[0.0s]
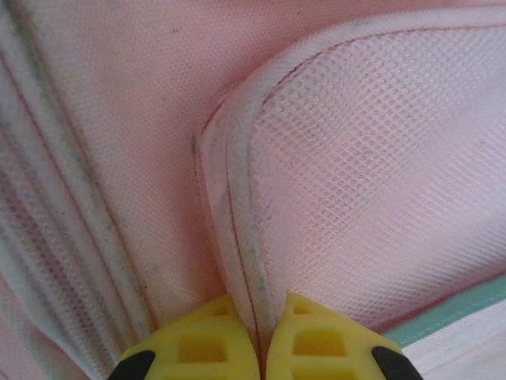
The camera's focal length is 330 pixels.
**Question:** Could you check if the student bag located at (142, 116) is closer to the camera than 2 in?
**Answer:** Nope.

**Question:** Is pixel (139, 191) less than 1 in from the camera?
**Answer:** Nope.

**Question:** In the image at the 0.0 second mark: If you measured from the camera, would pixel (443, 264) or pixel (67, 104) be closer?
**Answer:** Looks like pixel (67, 104).

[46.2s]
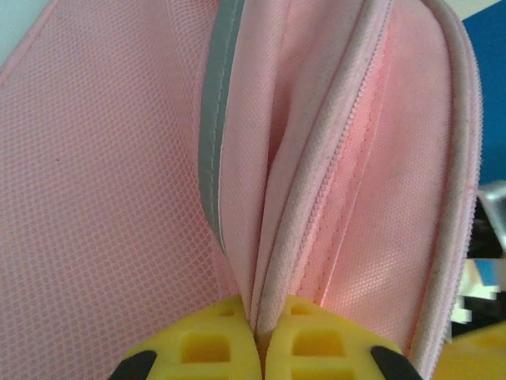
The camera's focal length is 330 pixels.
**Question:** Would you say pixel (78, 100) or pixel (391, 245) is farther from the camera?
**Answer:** The farther one is pixel (78, 100).

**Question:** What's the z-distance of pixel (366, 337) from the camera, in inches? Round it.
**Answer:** 3 in or so.

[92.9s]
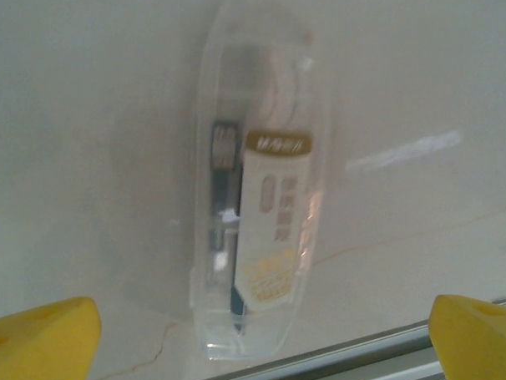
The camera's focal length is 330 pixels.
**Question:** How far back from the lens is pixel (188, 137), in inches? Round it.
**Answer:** About 5 in from the camera.

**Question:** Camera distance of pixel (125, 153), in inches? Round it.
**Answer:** I'd say 5 in.

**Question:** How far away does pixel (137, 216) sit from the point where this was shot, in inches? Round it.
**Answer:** Roughly 5 in.

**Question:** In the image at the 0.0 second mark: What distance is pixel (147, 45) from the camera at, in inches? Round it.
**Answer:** Maybe 3 in.

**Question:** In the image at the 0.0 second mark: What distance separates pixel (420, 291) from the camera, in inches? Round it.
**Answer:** Pixel (420, 291) sits about 4 in away.

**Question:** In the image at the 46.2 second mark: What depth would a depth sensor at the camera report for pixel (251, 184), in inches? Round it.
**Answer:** 3 in or so.

